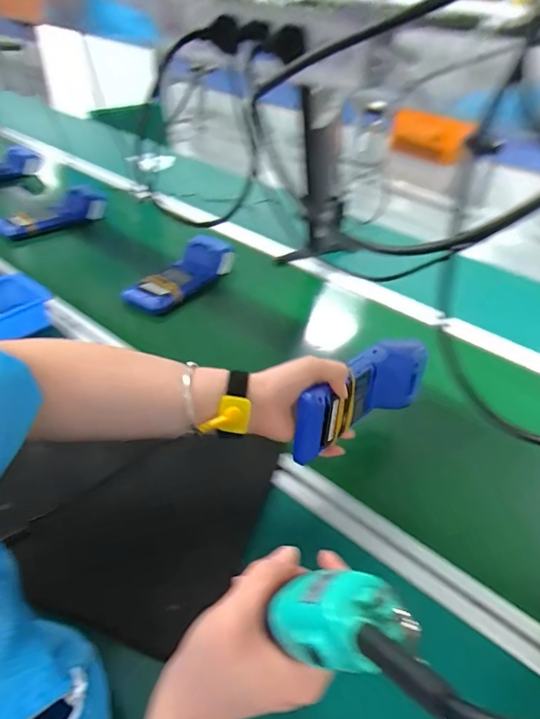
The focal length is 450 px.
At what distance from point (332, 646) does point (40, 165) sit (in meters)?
1.160

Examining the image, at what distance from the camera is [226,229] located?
3.285ft

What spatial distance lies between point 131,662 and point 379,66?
57.2 cm

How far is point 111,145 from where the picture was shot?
4.026 feet

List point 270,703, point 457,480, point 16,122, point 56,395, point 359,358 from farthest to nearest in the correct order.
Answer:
point 16,122
point 457,480
point 359,358
point 56,395
point 270,703

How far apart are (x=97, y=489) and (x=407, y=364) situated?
35.2cm

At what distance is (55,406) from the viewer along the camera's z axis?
380 mm

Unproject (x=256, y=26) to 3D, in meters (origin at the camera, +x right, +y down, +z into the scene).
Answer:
(-0.013, -0.328, 0.445)

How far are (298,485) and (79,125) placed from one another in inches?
51.16

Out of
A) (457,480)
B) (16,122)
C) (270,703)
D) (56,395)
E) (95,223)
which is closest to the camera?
(270,703)

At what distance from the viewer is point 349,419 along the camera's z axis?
1.532ft

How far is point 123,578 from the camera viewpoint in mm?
433

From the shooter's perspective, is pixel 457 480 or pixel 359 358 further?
pixel 457 480

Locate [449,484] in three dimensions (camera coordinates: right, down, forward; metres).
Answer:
(0.298, 0.208, 0.748)

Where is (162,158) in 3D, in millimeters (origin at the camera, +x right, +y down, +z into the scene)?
(-288, -538, 1208)

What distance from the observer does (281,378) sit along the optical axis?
1.358ft

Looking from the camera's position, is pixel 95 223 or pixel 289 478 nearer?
pixel 289 478

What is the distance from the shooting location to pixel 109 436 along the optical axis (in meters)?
0.392

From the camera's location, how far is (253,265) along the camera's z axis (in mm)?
900

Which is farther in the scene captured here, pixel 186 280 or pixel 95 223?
pixel 95 223

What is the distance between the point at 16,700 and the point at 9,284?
54.9 cm

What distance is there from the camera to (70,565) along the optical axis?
416 millimetres

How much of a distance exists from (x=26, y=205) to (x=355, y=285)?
29.27 inches
